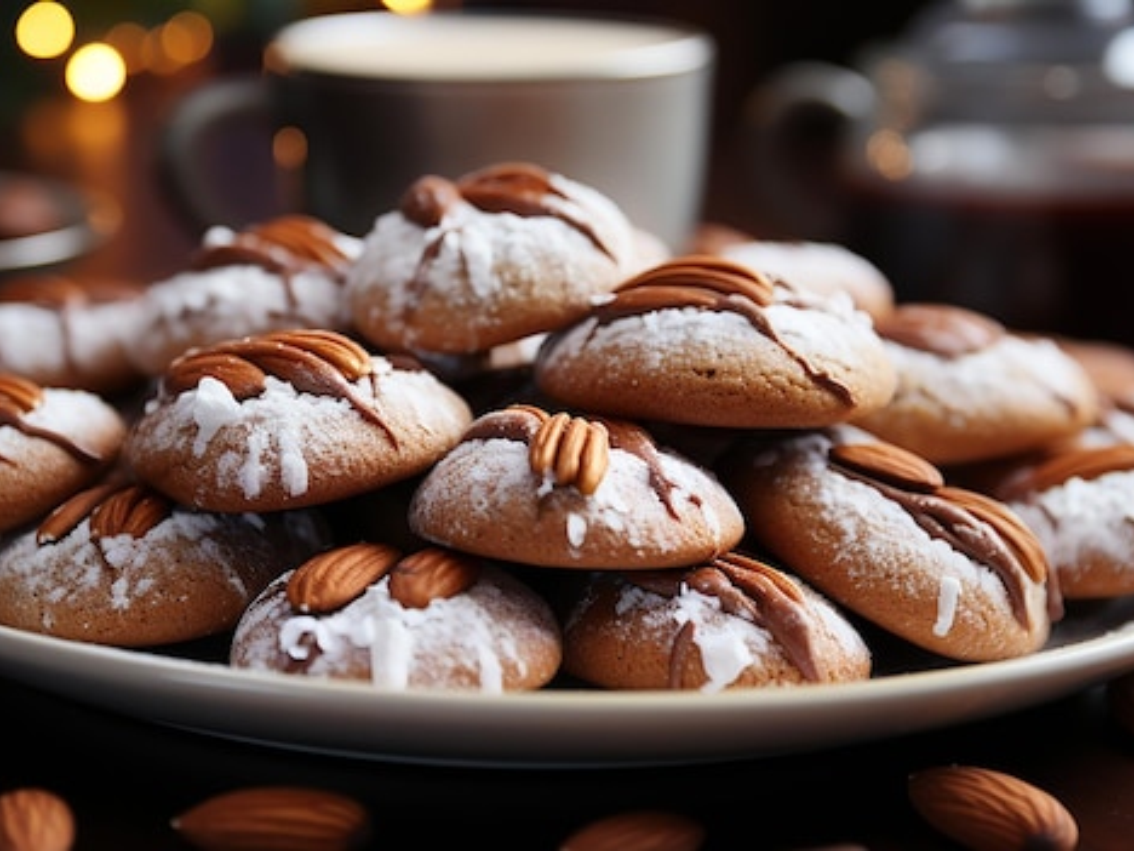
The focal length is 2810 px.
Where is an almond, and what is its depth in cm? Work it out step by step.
Position in the image: (432, 575)
Endpoints: (388, 587), (480, 563)
Apparent span = √((480 − 388)² + (587 − 563)²) = 95 px
Actual span ≈ 1.4 cm
Depth = focal length × actual span / apparent span = 2810 × 1.4 / 95 = 41.4 cm
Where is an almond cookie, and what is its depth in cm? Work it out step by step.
Position in the image: (718, 352)
Endpoints: (543, 347), (888, 357)
Apparent span = √((888 − 543)² + (357 − 347)²) = 345 px
Actual span ≈ 5.4 cm
Depth = focal length × actual span / apparent span = 2810 × 5.4 / 345 = 44.0 cm
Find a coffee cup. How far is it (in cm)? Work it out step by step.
Position in the image: (459, 115)
Endpoints: (168, 129), (711, 100)
Apparent span = √((711 − 168)² + (129 − 100)²) = 544 px
Actual span ≈ 11.8 cm
Depth = focal length × actual span / apparent span = 2810 × 11.8 / 544 = 61.0 cm
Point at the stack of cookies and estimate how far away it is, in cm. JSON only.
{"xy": [536, 454], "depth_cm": 42.0}
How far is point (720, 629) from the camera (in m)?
0.414
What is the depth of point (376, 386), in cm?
44.1
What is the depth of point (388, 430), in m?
0.434
